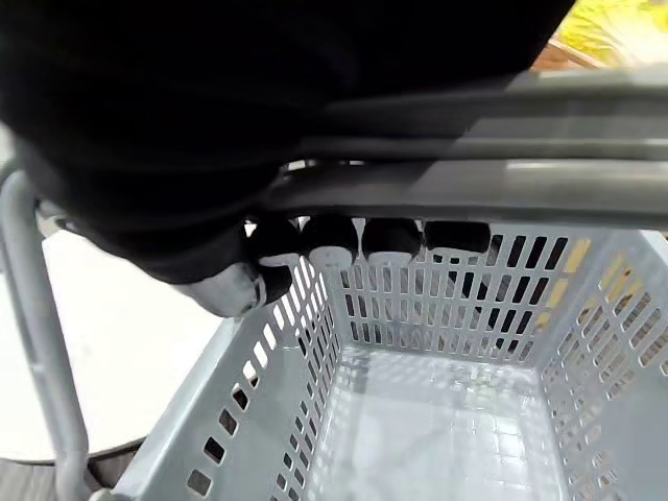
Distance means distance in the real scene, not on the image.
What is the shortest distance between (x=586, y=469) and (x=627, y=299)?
5.31 inches

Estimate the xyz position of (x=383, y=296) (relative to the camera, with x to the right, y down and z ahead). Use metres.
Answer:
(0.057, 0.035, 0.313)

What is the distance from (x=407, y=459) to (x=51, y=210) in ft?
1.072

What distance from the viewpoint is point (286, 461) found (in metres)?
0.241

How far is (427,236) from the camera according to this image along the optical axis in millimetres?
91

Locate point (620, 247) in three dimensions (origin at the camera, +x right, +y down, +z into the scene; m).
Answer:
(0.206, -0.010, 0.219)

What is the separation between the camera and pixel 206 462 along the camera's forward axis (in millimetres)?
147

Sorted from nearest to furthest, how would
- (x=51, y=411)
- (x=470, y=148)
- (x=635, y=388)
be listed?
(x=470, y=148), (x=51, y=411), (x=635, y=388)

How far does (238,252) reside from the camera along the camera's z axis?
0.083 meters

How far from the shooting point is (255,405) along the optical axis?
194 mm

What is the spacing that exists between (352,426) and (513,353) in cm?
18.6

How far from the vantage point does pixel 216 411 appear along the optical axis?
15.5 cm

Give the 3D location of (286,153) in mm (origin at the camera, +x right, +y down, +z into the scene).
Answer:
(-9, -23, 67)

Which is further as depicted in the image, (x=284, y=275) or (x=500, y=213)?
(x=284, y=275)

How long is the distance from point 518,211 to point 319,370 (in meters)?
0.271

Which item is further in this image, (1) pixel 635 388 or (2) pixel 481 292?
(2) pixel 481 292

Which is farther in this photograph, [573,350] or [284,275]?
[573,350]

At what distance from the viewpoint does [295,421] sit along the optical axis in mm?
257

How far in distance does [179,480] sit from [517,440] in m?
0.298

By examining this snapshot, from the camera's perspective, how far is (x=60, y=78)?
42 millimetres

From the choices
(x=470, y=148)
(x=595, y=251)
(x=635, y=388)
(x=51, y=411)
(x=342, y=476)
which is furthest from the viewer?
(x=342, y=476)

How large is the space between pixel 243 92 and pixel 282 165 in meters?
0.028

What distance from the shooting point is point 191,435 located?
13.8 centimetres
